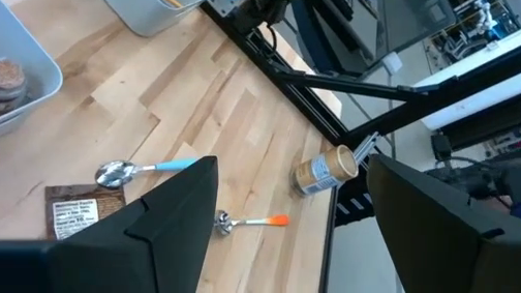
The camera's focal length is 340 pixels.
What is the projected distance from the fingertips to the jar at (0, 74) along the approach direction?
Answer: Roughly 18.5 cm.
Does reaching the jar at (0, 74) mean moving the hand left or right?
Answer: The answer is left.
